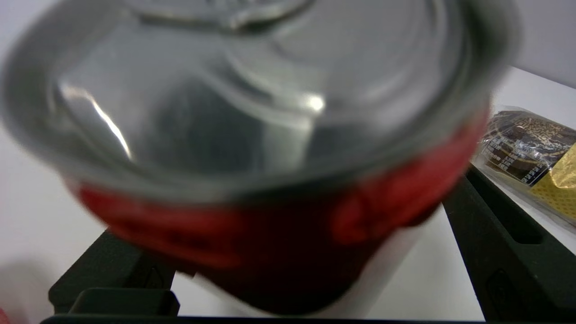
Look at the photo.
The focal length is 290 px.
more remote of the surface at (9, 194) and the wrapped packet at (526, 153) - the surface at (9, 194)
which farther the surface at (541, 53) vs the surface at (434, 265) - the surface at (541, 53)
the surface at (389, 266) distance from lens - 15.4cm
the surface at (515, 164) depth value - 16.6cm
